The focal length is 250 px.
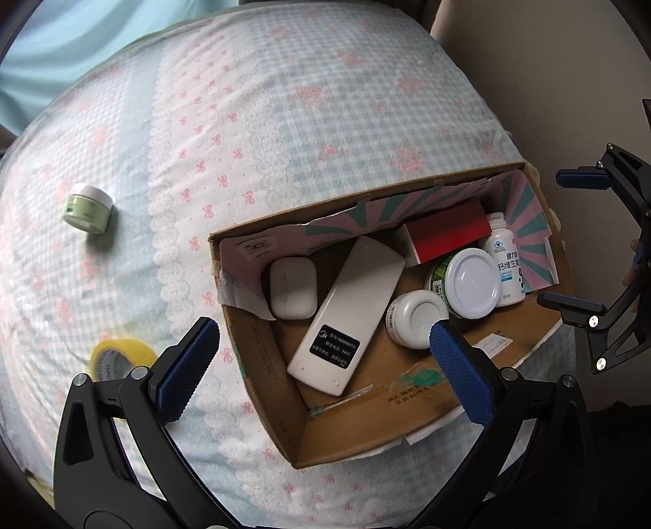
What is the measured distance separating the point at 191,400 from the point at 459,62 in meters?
0.94

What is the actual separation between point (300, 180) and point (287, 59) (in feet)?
0.76

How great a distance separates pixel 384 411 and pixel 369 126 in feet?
1.03

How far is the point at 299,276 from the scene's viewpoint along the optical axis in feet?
0.76

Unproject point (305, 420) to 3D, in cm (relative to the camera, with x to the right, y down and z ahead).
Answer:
(-1.8, 15.3, 18.6)

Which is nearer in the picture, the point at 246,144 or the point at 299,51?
the point at 246,144

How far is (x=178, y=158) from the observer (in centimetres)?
25.9

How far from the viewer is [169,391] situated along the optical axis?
0.200ft

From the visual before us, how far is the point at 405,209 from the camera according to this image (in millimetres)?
210

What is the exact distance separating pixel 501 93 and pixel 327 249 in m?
0.63

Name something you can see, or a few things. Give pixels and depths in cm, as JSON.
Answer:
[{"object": "cardboard box", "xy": [261, 366], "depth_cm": 15.9}]

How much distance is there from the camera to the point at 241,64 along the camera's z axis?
0.30 m

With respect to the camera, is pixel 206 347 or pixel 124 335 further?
pixel 124 335

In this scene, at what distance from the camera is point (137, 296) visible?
0.22 meters

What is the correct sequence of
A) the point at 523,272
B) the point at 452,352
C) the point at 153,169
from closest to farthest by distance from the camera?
the point at 452,352 < the point at 523,272 < the point at 153,169

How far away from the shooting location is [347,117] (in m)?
0.29

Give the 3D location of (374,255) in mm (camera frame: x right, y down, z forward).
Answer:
(49, 7, 243)

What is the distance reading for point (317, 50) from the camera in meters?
0.32
